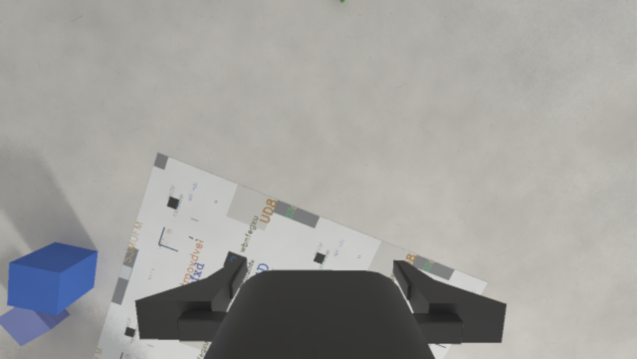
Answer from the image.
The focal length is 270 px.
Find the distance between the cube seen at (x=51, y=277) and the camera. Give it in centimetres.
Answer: approximately 18.8 cm
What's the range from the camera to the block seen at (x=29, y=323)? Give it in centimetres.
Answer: approximately 21.3 cm
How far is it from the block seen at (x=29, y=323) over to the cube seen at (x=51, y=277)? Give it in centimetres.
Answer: approximately 6.6 cm
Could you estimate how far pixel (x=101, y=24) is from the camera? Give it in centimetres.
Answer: approximately 18.9 cm
